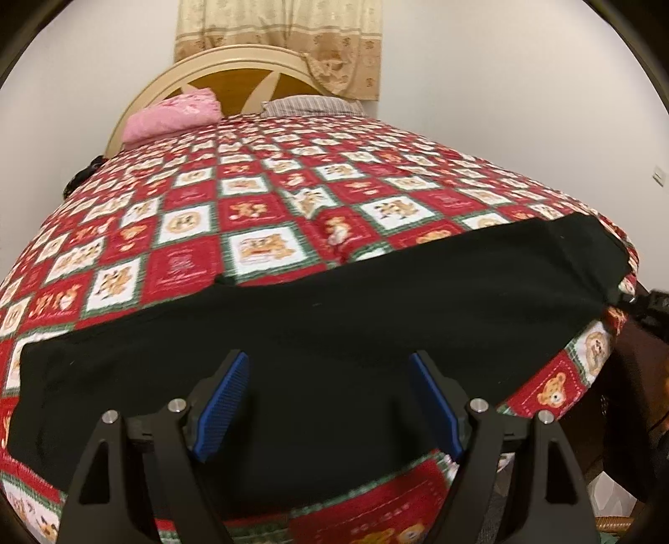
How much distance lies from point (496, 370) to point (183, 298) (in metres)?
0.245

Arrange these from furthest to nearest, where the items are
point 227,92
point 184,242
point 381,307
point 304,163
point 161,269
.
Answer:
point 227,92 → point 304,163 → point 184,242 → point 161,269 → point 381,307

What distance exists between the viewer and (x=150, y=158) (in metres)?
0.671

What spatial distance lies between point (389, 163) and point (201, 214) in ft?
1.384

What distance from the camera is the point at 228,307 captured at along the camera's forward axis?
0.181 meters

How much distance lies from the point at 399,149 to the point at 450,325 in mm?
651

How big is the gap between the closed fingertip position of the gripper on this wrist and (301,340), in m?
0.038

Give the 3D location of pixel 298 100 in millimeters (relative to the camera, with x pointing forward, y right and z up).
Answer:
(1239, -168, 1111)

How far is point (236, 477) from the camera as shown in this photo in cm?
10.2

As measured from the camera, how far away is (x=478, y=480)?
1.60 inches

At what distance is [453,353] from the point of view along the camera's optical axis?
151 millimetres

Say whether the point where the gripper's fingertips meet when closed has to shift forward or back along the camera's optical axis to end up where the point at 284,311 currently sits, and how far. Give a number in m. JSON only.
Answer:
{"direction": "forward", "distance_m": 0.049}

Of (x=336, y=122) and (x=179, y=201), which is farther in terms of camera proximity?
(x=336, y=122)

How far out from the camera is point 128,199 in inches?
15.22

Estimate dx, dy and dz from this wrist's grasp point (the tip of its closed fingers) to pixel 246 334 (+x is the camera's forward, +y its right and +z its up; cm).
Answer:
(3.9, -5.5, 0.2)

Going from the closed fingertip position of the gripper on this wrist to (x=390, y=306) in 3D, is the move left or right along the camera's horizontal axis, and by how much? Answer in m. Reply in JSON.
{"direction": "right", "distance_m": 0.046}

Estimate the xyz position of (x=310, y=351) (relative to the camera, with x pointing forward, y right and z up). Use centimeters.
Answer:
(16.0, -1.0, -4.2)

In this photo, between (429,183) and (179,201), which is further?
(429,183)

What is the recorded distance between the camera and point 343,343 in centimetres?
16.3

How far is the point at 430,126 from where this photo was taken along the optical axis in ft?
5.258

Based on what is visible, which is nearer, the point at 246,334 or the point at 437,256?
the point at 246,334

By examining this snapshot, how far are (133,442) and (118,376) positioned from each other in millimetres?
122

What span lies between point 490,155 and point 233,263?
1604 mm

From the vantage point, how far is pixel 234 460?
109 mm

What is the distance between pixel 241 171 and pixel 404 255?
39.0 cm

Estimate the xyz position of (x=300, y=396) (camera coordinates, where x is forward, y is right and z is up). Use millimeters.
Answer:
(140, -15, -65)

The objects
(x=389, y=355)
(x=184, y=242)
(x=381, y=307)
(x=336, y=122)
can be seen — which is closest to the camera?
(x=389, y=355)
